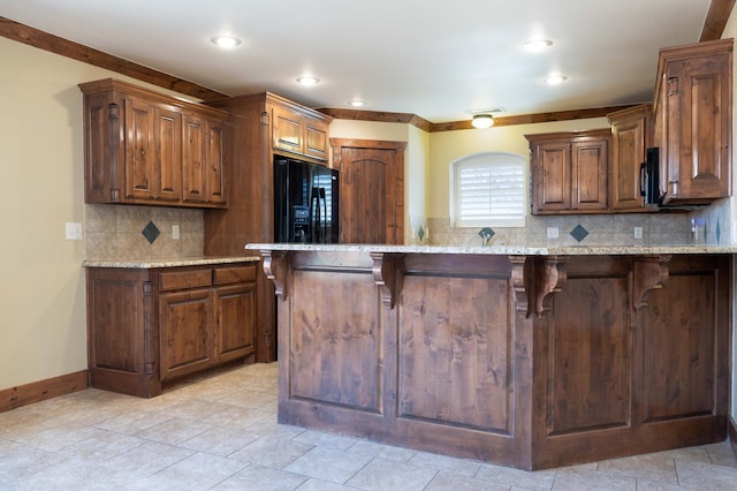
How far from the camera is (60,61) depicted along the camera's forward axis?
3.73 meters

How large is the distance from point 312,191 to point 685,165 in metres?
3.24

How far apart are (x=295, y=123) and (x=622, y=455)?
388cm

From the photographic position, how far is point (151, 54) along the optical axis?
4.00 meters

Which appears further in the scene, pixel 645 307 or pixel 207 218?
pixel 207 218

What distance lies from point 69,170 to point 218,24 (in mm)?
1542

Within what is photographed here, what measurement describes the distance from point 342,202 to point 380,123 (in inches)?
39.9

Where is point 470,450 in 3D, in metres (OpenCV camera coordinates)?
(0.52, 1.03, 2.63)

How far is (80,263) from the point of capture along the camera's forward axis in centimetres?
386

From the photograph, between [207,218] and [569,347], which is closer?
[569,347]

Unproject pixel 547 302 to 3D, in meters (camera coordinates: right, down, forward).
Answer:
(0.86, 0.27, 2.50)

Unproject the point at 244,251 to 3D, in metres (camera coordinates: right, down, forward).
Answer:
(-1.14, 0.06, 4.78)

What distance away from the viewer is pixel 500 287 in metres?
2.58

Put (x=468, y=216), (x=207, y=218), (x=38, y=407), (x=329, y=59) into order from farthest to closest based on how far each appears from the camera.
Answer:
(x=468, y=216) → (x=207, y=218) → (x=329, y=59) → (x=38, y=407)

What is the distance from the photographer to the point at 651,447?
2738 millimetres

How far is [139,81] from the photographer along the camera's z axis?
4.30m

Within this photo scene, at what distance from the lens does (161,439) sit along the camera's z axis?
9.51ft

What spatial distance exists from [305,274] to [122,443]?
53.4 inches

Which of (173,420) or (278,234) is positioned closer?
(173,420)

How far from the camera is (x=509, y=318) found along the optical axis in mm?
2561

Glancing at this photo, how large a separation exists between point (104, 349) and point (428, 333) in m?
2.55

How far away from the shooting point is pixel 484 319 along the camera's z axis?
2621mm

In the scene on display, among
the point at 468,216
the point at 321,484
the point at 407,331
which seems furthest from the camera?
the point at 468,216
